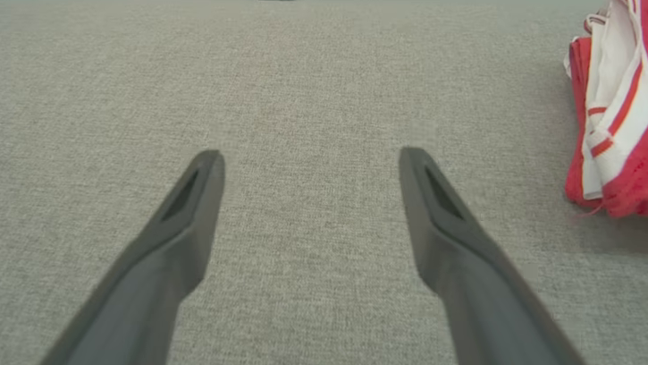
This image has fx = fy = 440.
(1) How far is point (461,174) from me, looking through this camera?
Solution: About 9.2 inches.
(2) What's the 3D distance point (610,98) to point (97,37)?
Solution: About 13.7 inches.
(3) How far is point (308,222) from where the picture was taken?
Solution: About 8.3 inches.
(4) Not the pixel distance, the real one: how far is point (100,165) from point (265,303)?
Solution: About 4.9 inches.
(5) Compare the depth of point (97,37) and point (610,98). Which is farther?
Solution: Point (97,37).
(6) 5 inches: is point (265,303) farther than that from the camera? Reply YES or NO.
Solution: YES.
